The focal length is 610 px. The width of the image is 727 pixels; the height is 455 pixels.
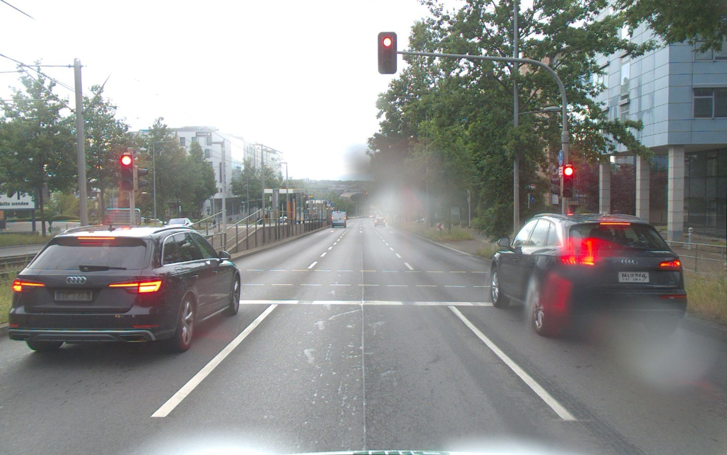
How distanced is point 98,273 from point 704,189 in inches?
1927

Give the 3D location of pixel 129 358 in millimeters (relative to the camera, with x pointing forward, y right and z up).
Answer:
(6406, -2517, -1339)

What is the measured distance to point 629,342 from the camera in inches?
313

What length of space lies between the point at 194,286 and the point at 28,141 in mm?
47750

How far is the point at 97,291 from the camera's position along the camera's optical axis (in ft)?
20.6

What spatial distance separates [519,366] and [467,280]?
31.6 feet

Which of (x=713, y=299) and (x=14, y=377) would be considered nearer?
(x=14, y=377)

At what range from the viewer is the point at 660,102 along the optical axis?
39.2 meters

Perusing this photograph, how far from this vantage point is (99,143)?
193 ft

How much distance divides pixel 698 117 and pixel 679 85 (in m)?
2.26

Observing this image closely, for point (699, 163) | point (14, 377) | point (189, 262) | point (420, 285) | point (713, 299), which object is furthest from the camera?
point (699, 163)

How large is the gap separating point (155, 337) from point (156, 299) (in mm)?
376

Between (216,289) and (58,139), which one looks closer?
(216,289)

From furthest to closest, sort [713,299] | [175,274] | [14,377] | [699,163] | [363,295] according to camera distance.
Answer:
[699,163] → [363,295] → [713,299] → [175,274] → [14,377]

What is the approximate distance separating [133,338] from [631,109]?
144ft

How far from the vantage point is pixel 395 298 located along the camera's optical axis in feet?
39.9

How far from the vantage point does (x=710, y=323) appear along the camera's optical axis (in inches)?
341

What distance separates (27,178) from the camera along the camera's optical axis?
46.2m

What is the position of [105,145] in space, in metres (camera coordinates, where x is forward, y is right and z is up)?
(57.79, -24.93, 7.01)

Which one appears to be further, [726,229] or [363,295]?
[726,229]

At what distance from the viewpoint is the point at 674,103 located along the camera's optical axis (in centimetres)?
3804

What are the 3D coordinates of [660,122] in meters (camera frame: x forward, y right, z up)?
(39.25, 18.67, 6.18)

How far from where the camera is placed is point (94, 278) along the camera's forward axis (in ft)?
20.7
